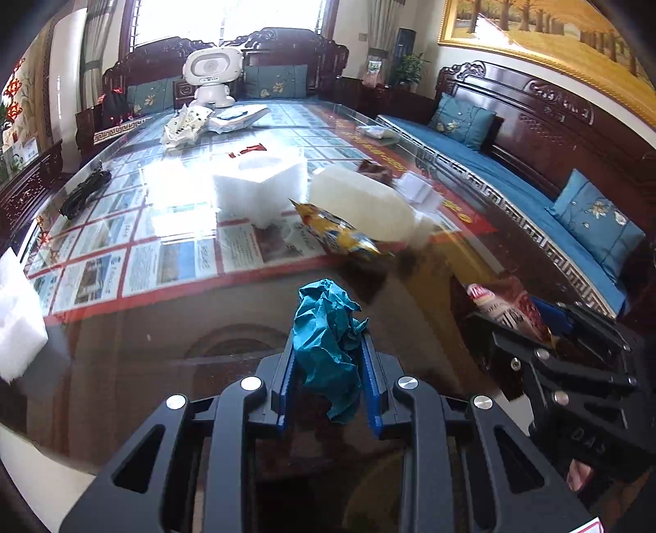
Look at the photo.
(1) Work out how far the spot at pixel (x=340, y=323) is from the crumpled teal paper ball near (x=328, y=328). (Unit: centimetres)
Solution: 0.9 centimetres
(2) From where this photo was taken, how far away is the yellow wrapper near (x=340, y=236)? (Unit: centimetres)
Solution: 22.4 centimetres
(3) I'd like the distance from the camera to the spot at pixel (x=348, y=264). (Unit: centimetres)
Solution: 23.7 centimetres
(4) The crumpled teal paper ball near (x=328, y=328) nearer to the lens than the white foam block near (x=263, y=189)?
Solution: yes
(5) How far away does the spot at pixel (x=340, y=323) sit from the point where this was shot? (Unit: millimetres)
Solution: 108 millimetres
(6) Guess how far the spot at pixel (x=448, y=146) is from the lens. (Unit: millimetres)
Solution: 1147 millimetres
